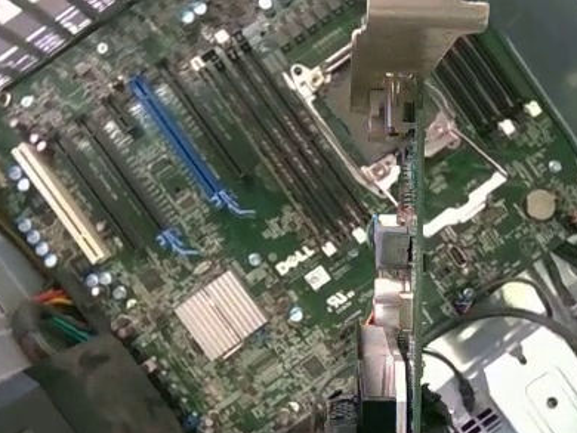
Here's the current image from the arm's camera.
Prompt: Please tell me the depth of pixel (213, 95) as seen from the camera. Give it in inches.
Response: Estimated at 15 in.

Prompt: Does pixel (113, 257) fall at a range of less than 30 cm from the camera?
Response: No.

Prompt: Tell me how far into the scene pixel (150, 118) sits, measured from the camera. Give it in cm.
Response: Looks like 39 cm.

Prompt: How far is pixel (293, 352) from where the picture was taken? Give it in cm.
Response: It's about 38 cm away.

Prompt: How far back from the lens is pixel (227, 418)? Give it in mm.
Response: The camera is 379 mm from pixel (227, 418).

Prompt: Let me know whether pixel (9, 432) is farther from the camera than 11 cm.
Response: Yes.

